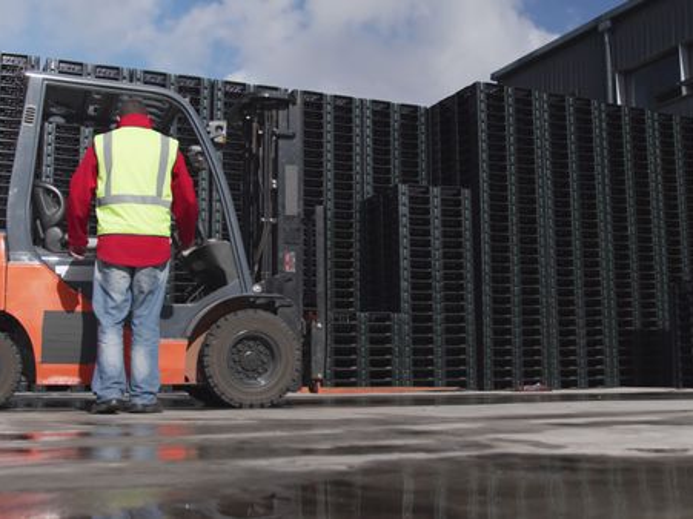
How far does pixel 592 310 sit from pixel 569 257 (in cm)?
80

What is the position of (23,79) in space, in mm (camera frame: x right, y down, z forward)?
(-2393, -1339, 6425)

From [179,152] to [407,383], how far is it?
5191mm

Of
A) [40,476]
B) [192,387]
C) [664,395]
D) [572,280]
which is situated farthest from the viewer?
[572,280]

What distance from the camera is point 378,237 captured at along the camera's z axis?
1085cm

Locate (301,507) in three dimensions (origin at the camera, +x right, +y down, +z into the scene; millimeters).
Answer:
(-112, 625, 2203)

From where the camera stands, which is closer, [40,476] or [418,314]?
[40,476]

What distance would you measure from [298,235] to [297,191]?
37 centimetres

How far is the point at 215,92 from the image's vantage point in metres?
11.1

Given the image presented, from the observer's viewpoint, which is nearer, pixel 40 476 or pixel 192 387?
pixel 40 476

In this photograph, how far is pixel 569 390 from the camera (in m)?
11.0

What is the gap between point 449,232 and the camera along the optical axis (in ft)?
35.5

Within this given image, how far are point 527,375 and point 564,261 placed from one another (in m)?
1.60

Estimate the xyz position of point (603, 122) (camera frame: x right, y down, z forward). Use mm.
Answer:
(3532, -1895, 12192)

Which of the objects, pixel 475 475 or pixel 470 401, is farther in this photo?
pixel 470 401

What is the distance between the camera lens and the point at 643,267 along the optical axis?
12241mm

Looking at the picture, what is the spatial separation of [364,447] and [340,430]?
78 cm

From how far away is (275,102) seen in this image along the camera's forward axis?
7.21 meters

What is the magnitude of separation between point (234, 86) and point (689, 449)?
872 cm

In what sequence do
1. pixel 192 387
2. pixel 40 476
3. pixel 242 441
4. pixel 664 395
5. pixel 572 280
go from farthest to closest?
1. pixel 572 280
2. pixel 664 395
3. pixel 192 387
4. pixel 242 441
5. pixel 40 476

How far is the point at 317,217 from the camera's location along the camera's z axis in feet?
25.3

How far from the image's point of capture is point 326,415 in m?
5.50

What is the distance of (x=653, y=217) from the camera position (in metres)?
12.3
